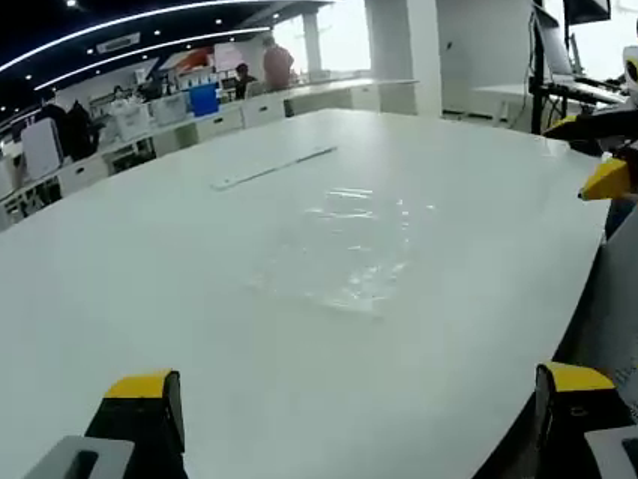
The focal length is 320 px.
Judging by eye, the broad white oval tabletop at [243, 299] is 0.3 m from the camera.
Judging by eye, the spot at pixel [346, 84] is 3.1 m from the camera.
Judging by eye, the spot at pixel [329, 116] is 1.2 m from the camera.
Judging by eye, the spot at pixel [314, 12] is 5.1 m from the camera.
Judging by eye, the spot at pixel [346, 242] is 0.4 m from the camera.
Judging by eye, the spot at pixel [493, 72] is 3.6 m from the camera.
